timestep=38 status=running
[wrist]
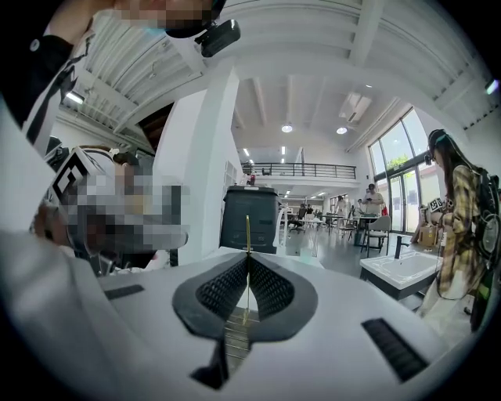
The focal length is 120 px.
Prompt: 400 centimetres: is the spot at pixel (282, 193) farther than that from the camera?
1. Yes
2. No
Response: 1.

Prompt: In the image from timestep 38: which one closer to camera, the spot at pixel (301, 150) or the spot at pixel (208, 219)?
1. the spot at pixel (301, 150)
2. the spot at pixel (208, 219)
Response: 2.

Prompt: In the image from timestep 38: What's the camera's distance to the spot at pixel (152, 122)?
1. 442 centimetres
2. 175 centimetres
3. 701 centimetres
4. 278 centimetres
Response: 2.

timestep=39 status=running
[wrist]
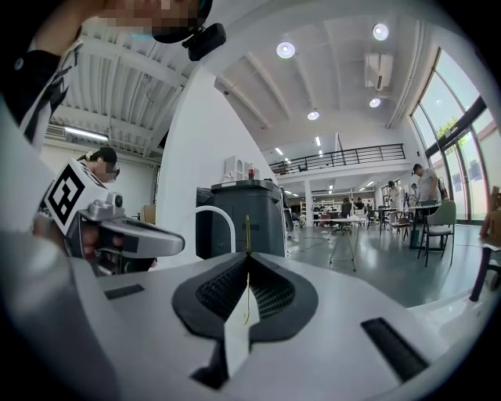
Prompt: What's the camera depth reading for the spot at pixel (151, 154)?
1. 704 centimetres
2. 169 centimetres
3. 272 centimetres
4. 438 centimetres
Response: 3.

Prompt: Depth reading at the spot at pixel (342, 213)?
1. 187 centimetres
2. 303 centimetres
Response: 2.

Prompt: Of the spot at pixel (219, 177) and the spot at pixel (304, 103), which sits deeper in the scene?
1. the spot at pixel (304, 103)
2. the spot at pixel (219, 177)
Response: 1.

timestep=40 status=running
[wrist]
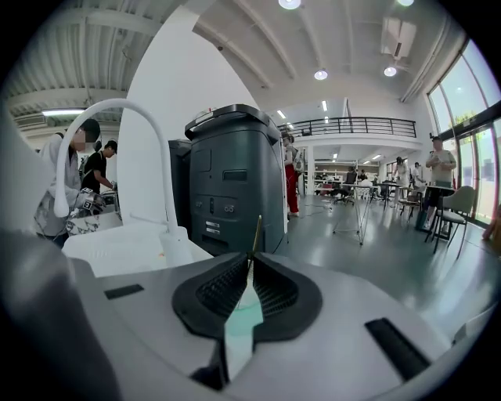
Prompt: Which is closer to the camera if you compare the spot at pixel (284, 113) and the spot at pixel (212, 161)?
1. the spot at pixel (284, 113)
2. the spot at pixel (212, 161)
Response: 2.

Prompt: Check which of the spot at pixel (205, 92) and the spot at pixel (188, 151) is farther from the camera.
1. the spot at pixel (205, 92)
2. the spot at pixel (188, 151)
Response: 1.

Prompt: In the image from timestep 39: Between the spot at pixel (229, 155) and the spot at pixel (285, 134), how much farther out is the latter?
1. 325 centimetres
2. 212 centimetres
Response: 1.

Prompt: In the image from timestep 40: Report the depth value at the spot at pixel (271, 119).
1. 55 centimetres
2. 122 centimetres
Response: 1.

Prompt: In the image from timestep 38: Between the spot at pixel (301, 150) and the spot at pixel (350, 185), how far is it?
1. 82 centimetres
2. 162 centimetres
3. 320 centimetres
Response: 3.

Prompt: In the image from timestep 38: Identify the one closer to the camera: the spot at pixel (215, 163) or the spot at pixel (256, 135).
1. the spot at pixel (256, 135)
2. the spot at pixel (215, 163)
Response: 2.

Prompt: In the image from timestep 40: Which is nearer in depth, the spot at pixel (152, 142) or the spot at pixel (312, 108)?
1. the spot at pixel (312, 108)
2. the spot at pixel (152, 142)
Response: 2.

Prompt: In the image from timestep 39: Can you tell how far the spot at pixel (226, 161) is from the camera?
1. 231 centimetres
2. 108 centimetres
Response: 1.

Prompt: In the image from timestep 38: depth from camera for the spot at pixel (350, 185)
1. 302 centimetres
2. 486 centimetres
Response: 2.

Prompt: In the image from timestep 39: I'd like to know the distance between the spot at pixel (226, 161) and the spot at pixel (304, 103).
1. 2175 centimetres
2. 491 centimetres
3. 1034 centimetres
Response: 2.

